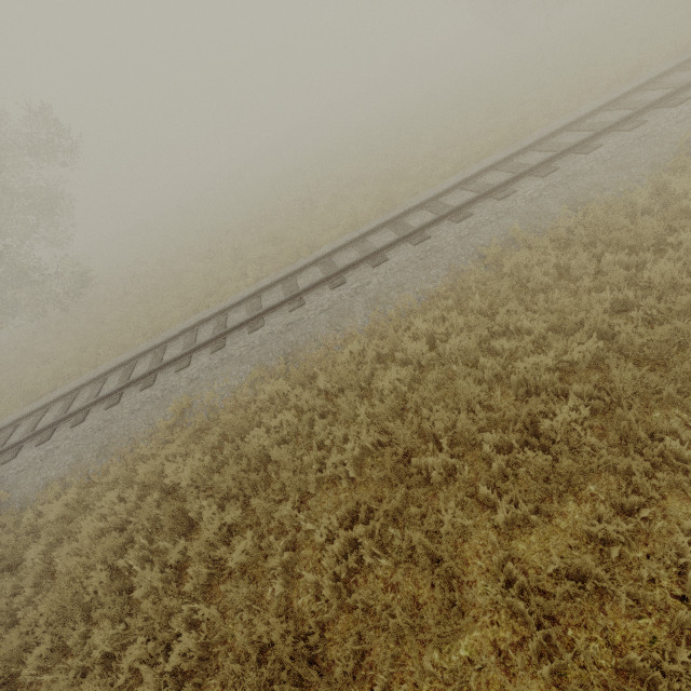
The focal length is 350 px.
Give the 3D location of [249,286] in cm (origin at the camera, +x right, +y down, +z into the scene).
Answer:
(-348, -214, 1259)

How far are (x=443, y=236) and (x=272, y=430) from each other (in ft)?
20.3

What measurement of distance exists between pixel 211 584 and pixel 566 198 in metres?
10.3

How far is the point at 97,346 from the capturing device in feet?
45.7

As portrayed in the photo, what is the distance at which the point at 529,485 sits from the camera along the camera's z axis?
4.33 m

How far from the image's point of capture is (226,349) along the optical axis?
900cm

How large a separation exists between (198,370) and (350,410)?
466cm

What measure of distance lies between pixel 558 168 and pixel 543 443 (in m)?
7.72

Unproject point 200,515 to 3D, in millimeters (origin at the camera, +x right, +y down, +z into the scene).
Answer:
(-2478, 2901, 5895)

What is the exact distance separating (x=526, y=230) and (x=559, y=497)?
19.6 feet

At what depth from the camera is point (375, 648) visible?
12.4 feet

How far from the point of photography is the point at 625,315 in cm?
562

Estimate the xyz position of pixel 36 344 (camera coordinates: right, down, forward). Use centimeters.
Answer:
(-1785, -3, 1994)

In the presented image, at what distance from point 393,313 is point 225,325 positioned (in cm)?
521

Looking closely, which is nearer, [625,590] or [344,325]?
[625,590]

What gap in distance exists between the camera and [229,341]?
9.23 meters

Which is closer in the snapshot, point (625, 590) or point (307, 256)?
point (625, 590)

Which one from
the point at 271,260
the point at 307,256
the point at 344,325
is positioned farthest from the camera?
the point at 271,260

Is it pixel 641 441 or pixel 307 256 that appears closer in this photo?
pixel 641 441

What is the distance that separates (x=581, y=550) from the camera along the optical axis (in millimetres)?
3686

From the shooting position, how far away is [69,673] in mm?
4734

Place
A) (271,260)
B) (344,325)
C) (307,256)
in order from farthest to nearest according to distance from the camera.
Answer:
(271,260), (307,256), (344,325)
